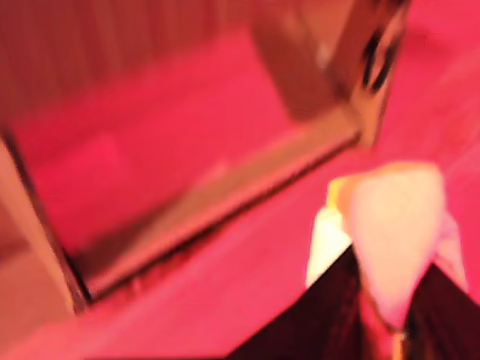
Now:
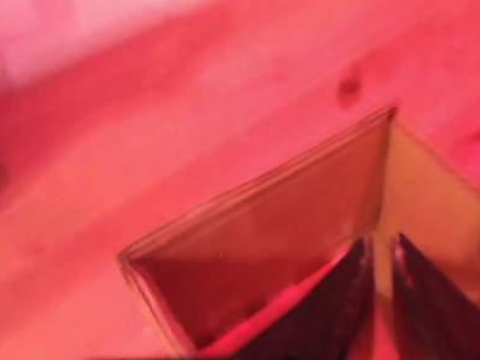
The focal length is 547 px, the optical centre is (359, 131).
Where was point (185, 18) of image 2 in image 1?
out of view
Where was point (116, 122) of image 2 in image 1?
out of view
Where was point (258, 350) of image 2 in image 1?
on the gripper
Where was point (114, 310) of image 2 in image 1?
out of view
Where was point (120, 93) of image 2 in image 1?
out of view
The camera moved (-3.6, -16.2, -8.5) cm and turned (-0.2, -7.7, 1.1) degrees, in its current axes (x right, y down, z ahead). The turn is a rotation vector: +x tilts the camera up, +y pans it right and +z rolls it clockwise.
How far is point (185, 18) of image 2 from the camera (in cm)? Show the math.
Same point in image 1: out of view, so can't triangulate
Estimated depth ~ 58.9 cm
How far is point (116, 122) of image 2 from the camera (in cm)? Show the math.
Same point in image 1: out of view, so can't triangulate
Estimated depth ~ 49.4 cm
